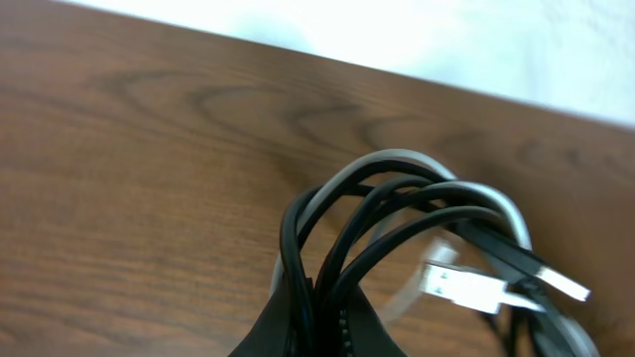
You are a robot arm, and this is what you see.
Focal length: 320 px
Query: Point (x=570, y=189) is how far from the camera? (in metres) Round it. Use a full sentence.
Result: Point (x=570, y=189) has a depth from the camera of 0.45m.
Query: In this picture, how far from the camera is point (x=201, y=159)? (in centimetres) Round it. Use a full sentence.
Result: In camera coordinates, point (x=201, y=159) has a depth of 34cm.
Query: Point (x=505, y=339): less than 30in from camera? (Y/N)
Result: Y.
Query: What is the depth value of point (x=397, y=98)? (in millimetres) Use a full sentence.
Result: Point (x=397, y=98) appears at a camera distance of 435mm.
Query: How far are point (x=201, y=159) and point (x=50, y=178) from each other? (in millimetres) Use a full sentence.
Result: Going straight from point (x=201, y=159) to point (x=50, y=178) covers 138mm.
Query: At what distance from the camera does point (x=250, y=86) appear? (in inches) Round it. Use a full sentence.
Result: The camera is separated from point (x=250, y=86) by 15in.
